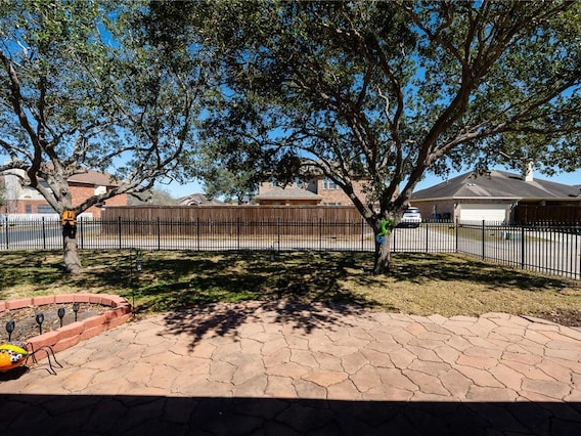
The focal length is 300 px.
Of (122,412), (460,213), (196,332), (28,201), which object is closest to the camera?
(122,412)

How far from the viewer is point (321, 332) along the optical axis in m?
4.64

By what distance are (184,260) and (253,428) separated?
9561mm

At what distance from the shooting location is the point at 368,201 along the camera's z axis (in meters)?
8.47

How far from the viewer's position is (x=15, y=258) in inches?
455

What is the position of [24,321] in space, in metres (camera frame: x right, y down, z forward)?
(-4.33, 1.69, 4.90)

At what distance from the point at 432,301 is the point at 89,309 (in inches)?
261

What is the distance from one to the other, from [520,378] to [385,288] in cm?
386

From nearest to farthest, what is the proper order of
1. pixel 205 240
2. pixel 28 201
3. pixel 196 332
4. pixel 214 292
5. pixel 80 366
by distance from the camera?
pixel 80 366, pixel 196 332, pixel 214 292, pixel 205 240, pixel 28 201

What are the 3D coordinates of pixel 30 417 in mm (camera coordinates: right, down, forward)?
(-2398, 1834, 2778)

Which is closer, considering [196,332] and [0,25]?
[196,332]

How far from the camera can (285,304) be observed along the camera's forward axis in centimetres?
603

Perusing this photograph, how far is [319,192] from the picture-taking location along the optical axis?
101 feet

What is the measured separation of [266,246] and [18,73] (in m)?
12.1

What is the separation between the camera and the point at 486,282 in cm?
769

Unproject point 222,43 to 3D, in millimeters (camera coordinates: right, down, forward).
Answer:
(-1294, -3321, 5743)

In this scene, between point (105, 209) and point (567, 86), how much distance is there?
22.3m

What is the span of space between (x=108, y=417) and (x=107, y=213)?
20096 mm

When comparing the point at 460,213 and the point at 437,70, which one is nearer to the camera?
the point at 437,70

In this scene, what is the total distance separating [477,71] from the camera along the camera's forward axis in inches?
243

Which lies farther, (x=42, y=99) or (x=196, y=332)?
(x=42, y=99)

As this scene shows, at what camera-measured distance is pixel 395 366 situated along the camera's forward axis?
3.61 meters

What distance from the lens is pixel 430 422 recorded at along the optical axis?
268 cm
